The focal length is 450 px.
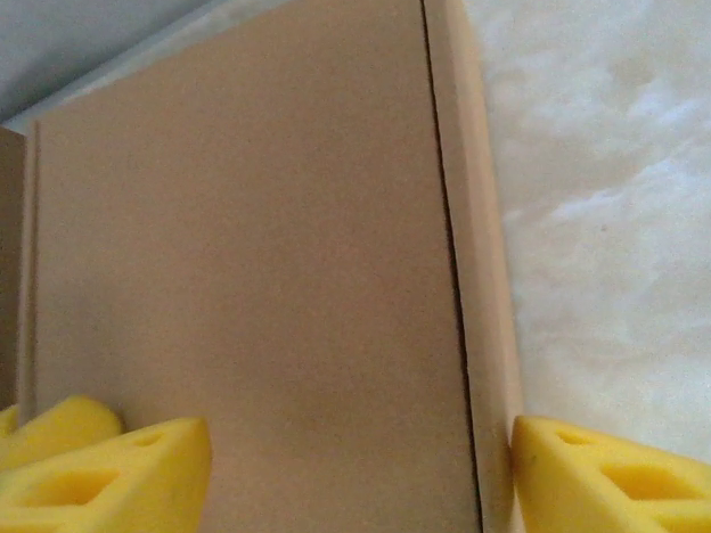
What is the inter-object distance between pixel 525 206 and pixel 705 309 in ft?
0.173

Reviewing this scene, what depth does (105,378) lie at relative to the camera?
12.7cm

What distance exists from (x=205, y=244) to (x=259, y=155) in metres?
0.027

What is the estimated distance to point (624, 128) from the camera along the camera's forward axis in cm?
12.5

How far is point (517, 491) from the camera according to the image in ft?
0.297

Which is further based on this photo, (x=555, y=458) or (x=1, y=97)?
(x=1, y=97)

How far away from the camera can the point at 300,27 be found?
0.378 ft

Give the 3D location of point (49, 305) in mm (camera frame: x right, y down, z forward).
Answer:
(-96, 12, 139)

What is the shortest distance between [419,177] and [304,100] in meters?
0.037

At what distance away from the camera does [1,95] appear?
26.8cm

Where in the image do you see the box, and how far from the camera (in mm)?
[253,265], 111 mm

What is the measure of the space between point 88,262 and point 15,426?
6.3 cm

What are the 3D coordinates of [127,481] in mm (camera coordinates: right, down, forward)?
(-33, 31, 65)

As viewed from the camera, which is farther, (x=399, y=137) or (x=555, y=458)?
(x=399, y=137)

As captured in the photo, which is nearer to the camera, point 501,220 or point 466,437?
point 466,437

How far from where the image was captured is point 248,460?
0.349ft

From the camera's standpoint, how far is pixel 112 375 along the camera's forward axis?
126 mm

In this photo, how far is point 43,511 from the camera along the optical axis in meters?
0.058
